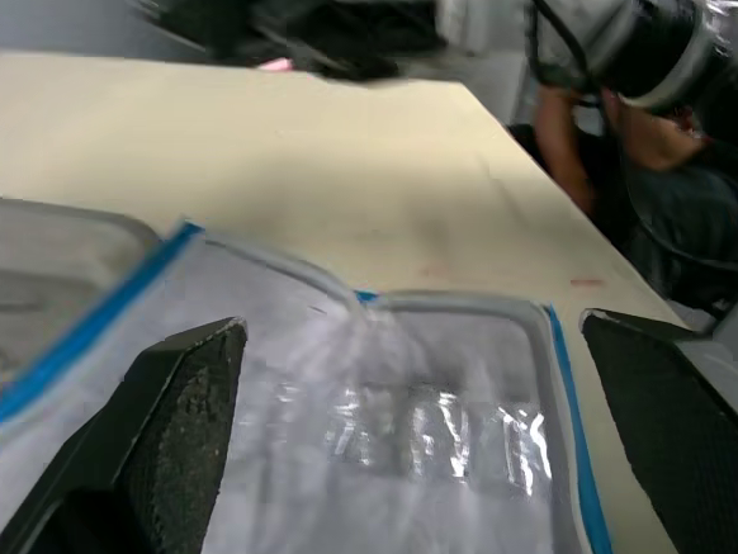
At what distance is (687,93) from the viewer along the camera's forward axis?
27.7cm

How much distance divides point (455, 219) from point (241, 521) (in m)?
0.238

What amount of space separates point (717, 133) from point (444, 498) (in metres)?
0.268

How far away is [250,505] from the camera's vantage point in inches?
5.37

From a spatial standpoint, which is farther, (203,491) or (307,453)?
(307,453)

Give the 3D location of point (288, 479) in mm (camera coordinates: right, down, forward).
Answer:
(-24, 60, 146)

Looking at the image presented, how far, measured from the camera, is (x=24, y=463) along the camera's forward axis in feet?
0.422

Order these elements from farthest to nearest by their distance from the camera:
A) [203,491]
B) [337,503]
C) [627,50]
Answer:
[627,50], [337,503], [203,491]

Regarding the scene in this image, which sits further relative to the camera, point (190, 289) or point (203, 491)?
point (190, 289)

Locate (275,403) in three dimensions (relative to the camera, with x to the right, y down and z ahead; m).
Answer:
(-0.031, 0.043, 0.166)

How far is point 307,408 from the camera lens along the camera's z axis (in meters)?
0.169

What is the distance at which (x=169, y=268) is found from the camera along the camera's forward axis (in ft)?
0.686

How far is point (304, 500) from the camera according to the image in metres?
0.142

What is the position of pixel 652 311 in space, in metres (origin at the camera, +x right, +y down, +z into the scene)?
(0.145, 0.018, 0.251)

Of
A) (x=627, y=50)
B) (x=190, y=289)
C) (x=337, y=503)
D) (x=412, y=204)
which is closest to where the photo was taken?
(x=337, y=503)

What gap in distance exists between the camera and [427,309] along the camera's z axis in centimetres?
22.8

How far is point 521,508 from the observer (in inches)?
5.74

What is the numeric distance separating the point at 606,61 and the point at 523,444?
0.716 ft

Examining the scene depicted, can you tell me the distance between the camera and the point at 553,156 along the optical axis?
2.744 ft

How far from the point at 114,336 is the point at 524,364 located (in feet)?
0.508

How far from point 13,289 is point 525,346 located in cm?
22.9

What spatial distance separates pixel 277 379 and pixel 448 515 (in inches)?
2.85
